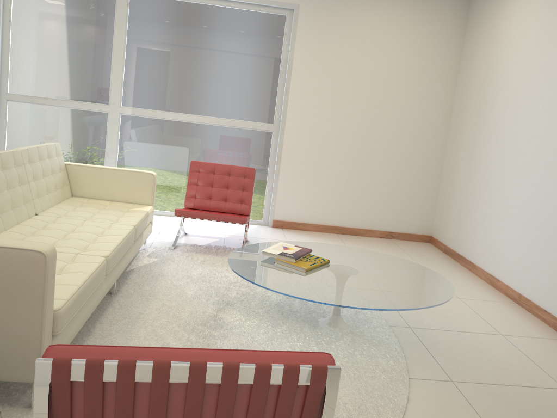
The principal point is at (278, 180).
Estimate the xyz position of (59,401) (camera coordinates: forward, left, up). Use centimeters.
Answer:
(109, 50, -50)

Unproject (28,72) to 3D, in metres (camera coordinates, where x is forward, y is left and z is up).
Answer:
(5.61, 2.92, 1.26)

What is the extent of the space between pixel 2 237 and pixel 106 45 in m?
3.30

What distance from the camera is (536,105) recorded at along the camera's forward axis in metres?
4.31

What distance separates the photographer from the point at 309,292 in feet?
9.14

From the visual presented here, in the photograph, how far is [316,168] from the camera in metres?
5.98

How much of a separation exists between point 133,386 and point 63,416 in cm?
18

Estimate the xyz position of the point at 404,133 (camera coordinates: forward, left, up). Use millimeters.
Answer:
(6001, -1569, 584)

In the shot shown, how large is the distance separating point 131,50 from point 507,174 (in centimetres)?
433

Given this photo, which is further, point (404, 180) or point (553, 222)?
point (404, 180)

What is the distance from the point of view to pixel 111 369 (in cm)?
108

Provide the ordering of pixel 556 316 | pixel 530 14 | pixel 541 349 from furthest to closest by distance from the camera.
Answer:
1. pixel 530 14
2. pixel 556 316
3. pixel 541 349

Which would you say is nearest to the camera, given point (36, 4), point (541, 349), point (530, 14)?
point (541, 349)

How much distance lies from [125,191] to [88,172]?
36cm

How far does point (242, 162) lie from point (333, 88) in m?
1.43

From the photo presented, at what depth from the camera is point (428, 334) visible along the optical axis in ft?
11.1

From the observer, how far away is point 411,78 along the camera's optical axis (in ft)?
19.4

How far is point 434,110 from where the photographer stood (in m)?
5.99

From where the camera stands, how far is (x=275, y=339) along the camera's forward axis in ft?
9.89

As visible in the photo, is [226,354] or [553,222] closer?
[226,354]

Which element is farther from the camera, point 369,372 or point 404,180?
point 404,180

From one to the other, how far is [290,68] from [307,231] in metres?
2.01

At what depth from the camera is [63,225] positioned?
3399mm
